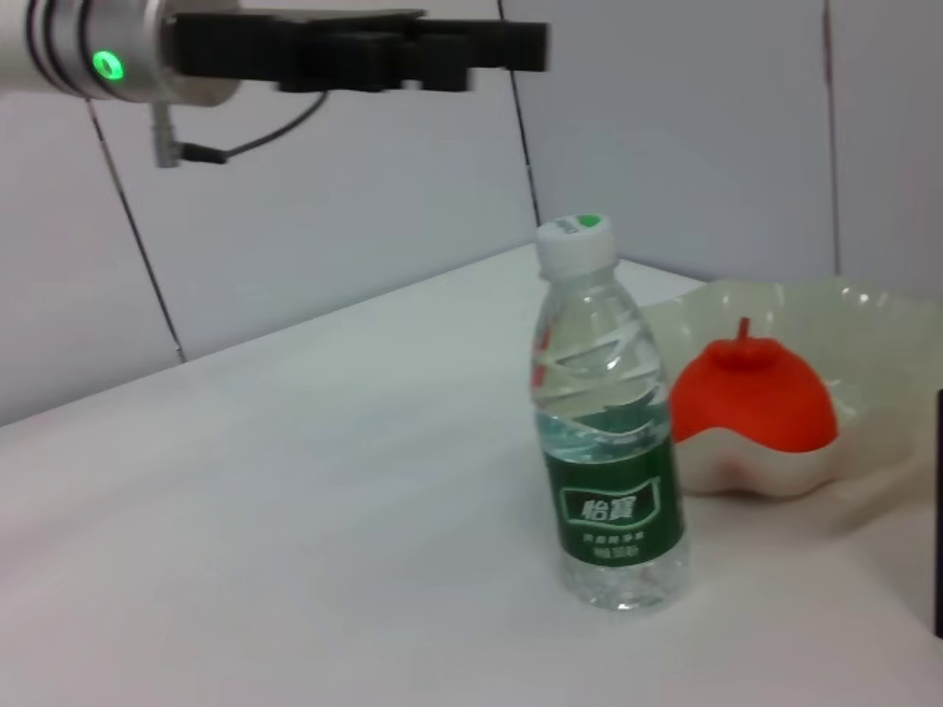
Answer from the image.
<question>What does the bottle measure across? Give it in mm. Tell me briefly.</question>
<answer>To grasp the bottle, the gripper must open about 56 mm.</answer>
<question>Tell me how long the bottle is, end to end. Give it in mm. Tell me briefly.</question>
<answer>The longest measurement of the bottle is around 178 mm.</answer>
